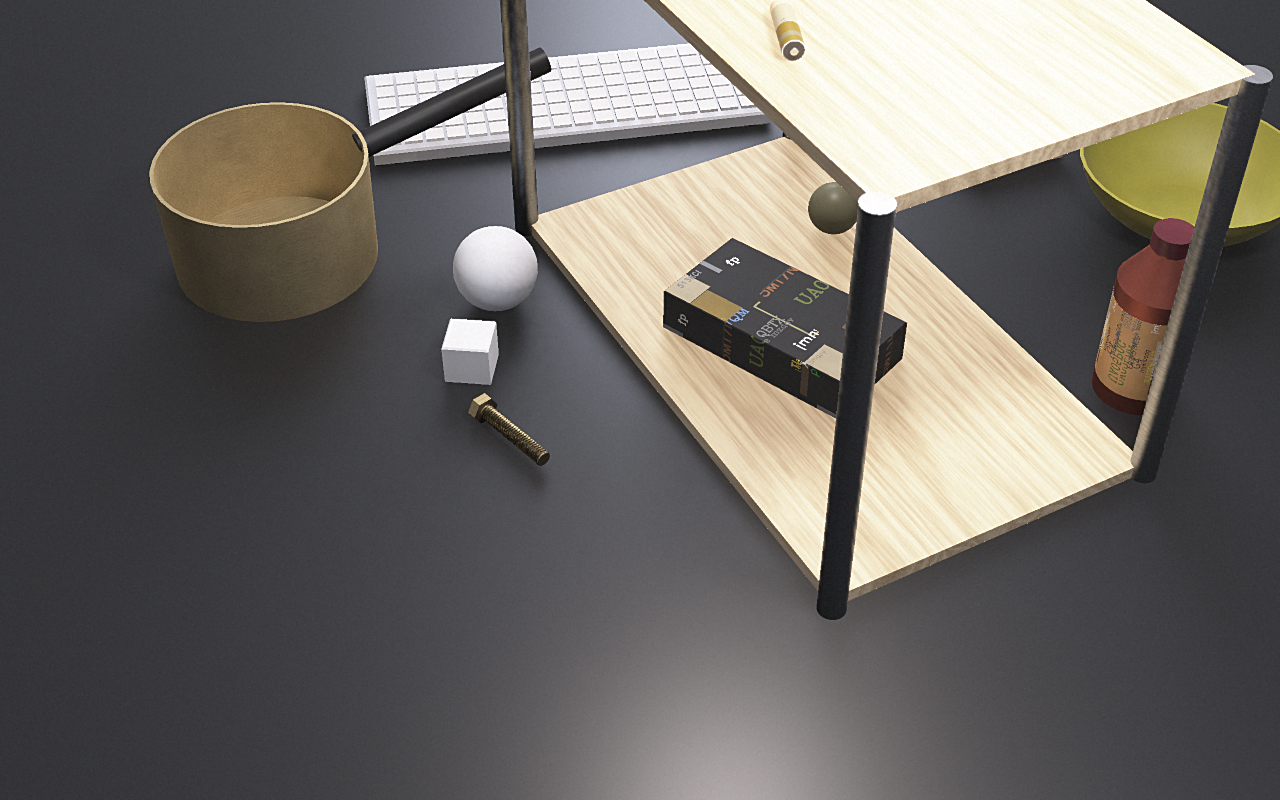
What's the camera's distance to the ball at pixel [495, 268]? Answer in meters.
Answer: 1.29
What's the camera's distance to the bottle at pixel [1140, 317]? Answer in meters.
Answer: 1.19
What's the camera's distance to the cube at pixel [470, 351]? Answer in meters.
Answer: 1.25
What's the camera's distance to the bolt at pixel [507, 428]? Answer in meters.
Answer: 1.22
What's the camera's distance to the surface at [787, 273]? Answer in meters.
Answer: 1.30
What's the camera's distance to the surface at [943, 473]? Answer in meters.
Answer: 1.19
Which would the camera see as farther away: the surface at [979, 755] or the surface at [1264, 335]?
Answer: surface at [1264, 335]
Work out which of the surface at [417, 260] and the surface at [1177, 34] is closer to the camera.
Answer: surface at [1177, 34]
